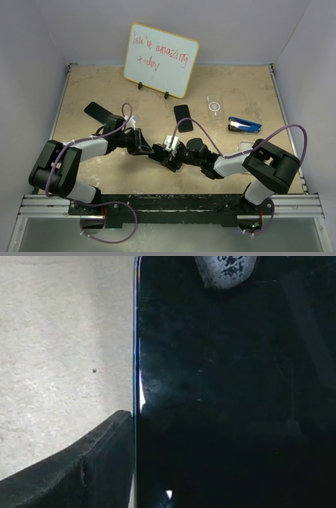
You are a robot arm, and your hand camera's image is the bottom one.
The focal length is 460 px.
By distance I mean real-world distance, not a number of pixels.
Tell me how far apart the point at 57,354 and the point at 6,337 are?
0.88 inches

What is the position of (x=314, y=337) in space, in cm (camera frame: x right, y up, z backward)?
(4.6, 1.4, -13.8)

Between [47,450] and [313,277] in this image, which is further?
[47,450]

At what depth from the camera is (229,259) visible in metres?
0.13

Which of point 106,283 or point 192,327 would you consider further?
point 106,283

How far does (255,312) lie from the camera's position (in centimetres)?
14.1

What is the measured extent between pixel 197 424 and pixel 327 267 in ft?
0.21

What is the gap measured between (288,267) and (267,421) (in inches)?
1.93

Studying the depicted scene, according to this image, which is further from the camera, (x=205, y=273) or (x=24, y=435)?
(x=24, y=435)

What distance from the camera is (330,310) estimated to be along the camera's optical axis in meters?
0.14

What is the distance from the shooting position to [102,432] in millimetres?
127

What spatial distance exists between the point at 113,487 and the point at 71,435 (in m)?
0.07

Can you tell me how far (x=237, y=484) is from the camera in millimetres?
141

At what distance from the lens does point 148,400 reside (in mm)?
147

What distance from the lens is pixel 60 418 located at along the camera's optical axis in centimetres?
19.0

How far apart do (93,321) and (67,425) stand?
0.04 metres

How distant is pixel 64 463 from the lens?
104 millimetres

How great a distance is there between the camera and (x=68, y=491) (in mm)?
96

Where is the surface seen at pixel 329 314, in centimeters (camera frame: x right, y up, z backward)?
(5.1, 2.1, -13.8)

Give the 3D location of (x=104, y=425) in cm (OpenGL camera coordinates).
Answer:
(-1.7, -1.2, -13.5)
